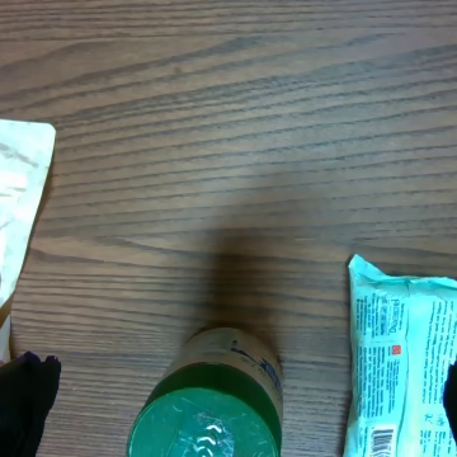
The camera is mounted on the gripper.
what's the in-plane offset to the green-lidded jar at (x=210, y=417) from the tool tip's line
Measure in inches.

Left: 0.6 in; down: 2.6 in

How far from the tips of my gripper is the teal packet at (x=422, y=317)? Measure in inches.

Approximately 6.0 in

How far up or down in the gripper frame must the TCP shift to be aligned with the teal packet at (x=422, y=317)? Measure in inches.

Down: 2.5 in

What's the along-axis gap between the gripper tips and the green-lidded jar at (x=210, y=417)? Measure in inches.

Approximately 1.8 in

